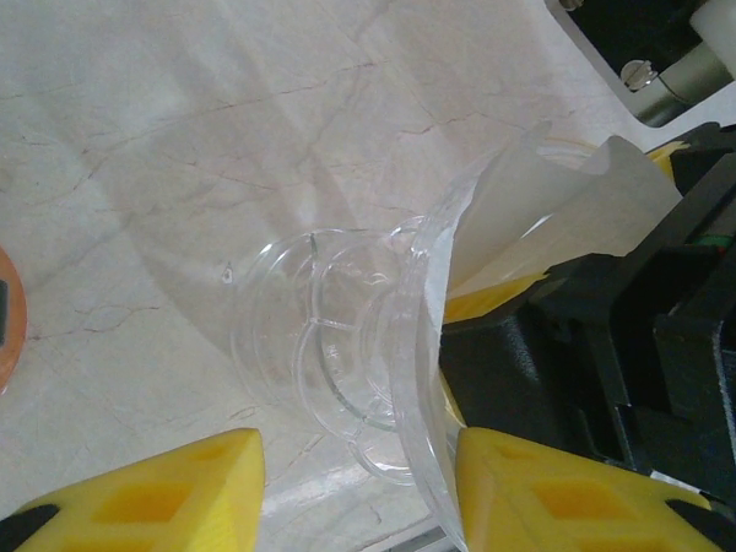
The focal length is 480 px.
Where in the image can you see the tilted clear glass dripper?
[326,344]

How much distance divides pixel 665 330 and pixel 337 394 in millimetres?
206

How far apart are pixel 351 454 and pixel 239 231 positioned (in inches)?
5.41

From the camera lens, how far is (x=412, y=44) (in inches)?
12.39

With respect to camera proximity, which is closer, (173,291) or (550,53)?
(173,291)

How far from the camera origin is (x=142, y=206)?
233 mm

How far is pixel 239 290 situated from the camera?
250 mm

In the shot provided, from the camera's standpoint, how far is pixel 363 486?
10.66 inches

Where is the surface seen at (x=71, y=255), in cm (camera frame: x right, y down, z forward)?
(-13.7, -0.9, 21.7)

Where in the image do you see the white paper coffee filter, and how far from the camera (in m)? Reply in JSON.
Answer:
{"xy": [559, 215], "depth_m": 0.164}

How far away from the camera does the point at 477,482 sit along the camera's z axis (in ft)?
0.26

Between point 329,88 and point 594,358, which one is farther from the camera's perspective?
point 329,88

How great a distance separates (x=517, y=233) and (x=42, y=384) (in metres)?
0.21

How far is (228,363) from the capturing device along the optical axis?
0.801ft

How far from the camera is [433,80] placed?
1.049 ft

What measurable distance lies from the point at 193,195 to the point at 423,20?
0.20 meters

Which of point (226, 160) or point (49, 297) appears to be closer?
point (49, 297)

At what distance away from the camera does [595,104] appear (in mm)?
390

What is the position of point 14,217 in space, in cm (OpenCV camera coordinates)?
(-15.8, -2.6, 20.9)
